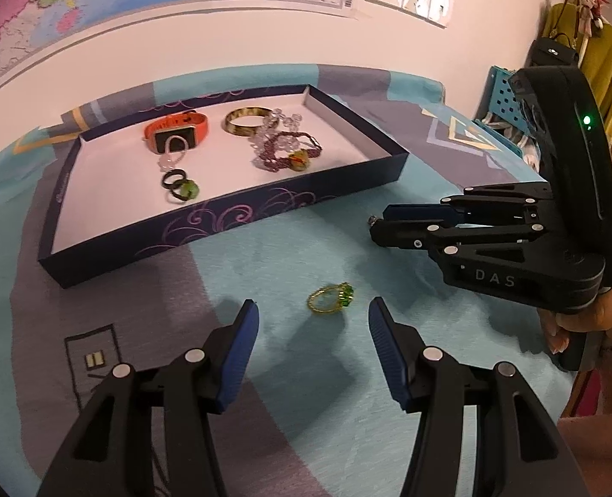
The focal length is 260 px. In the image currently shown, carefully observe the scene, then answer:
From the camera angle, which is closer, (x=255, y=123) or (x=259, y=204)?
(x=259, y=204)

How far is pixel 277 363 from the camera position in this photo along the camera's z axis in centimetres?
12.2

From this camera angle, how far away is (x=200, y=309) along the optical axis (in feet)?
0.441

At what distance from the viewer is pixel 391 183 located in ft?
0.751

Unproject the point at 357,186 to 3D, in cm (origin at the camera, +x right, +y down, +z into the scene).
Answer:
(4.2, -5.0, 20.6)

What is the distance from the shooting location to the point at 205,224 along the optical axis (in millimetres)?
155

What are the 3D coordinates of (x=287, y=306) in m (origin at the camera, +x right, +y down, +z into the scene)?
(-0.011, 0.032, 0.143)

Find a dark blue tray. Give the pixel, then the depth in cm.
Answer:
[225,218], 16.1 cm

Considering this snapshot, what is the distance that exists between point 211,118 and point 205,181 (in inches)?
4.59

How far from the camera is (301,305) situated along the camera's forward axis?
14.4 centimetres

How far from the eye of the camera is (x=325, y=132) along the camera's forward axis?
27.5 cm

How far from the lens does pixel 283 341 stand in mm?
130

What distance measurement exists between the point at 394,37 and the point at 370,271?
0.490m

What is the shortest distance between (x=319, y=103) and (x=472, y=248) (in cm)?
27.0

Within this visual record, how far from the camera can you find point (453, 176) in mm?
257

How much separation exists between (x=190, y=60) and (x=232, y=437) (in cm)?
40.1

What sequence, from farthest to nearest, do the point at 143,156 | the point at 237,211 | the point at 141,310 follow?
the point at 143,156 > the point at 237,211 > the point at 141,310

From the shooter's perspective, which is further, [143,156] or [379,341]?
[143,156]
